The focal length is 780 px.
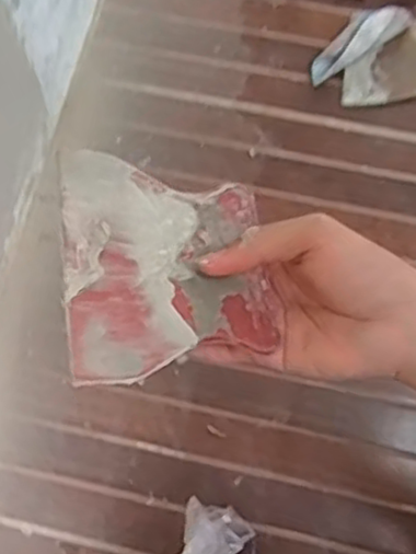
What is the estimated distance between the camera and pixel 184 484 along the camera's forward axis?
596 millimetres

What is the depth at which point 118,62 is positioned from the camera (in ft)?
2.400

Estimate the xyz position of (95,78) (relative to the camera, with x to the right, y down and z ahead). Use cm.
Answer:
(-10.5, -18.5, 72.7)

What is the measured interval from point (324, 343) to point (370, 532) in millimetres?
270

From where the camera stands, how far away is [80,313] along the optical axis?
359mm

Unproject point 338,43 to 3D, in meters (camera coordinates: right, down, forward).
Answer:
(0.118, -0.212, 0.716)

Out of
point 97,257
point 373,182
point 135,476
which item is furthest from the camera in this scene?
point 373,182

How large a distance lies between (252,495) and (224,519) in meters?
0.167

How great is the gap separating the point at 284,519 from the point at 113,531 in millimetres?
131

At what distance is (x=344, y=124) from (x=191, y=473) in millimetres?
337

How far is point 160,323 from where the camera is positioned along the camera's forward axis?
37.2 cm

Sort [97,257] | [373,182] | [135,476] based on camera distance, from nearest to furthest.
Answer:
[97,257] < [135,476] < [373,182]

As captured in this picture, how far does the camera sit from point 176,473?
23.58 inches

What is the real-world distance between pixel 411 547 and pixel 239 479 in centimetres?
13.8

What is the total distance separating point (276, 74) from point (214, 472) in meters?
0.364

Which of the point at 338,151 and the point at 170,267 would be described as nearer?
the point at 170,267

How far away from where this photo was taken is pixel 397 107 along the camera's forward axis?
704 mm

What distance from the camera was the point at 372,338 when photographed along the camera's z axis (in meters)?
0.378

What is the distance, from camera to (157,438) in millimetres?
611

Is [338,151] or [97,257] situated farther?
[338,151]

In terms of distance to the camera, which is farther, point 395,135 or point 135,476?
point 395,135

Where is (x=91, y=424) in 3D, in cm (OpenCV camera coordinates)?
(-9.3, 11.8, 61.4)

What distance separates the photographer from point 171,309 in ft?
1.240
